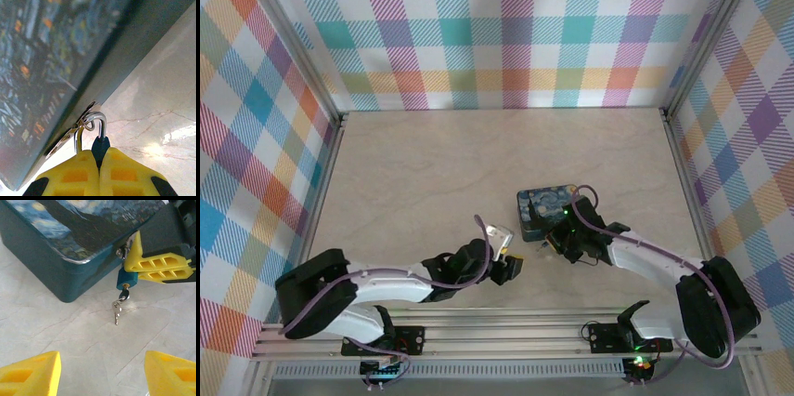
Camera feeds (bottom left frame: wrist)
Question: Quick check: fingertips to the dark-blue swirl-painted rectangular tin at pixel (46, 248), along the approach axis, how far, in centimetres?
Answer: 6.4 centimetres

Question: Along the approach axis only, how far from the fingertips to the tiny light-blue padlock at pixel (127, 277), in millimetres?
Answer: 91 millimetres

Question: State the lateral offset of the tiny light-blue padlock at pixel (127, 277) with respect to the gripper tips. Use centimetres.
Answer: right 2.6 centimetres

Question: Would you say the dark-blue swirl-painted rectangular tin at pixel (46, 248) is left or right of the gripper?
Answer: left

